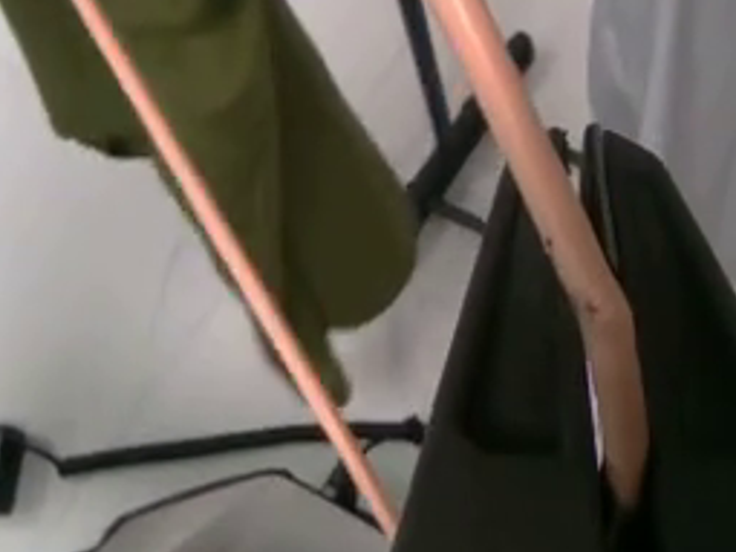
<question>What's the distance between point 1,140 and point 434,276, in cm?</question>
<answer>63.2</answer>
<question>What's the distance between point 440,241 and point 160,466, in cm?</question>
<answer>42.4</answer>
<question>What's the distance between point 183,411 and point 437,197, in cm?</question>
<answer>40.5</answer>
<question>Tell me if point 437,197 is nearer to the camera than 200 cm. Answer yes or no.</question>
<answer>yes</answer>
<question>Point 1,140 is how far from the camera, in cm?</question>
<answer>133.0</answer>
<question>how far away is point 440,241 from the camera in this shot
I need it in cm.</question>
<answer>118.6</answer>
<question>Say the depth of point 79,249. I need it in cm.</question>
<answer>125.1</answer>
